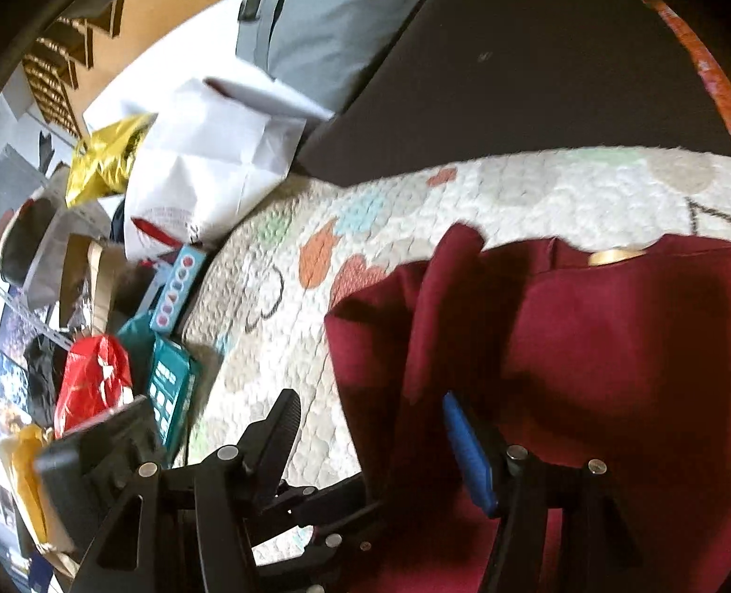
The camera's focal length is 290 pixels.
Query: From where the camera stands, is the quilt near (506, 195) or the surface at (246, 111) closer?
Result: quilt near (506, 195)
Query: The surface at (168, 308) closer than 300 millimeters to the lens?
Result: no
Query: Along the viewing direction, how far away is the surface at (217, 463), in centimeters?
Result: 6.5
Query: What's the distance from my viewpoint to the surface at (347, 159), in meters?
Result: 0.429
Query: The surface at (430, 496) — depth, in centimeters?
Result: 10.7
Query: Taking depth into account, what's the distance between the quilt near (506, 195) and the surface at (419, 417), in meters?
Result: 0.203
